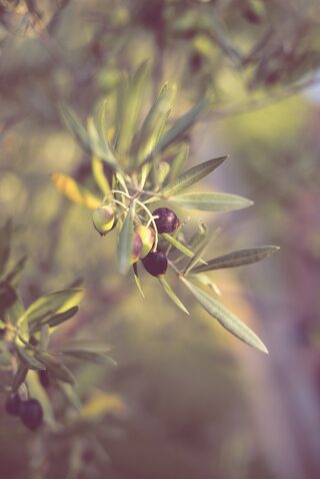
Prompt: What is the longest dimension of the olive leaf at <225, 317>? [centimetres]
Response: 6.0 cm.

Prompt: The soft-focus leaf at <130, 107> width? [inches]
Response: 0.5 in.

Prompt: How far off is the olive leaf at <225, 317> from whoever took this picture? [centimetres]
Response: 42.1 cm.

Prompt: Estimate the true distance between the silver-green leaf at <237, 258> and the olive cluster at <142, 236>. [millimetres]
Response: 64 mm.

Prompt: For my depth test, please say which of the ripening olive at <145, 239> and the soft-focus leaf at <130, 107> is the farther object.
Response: The soft-focus leaf.

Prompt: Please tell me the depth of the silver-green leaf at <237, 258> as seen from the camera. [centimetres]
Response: 43.6 cm.

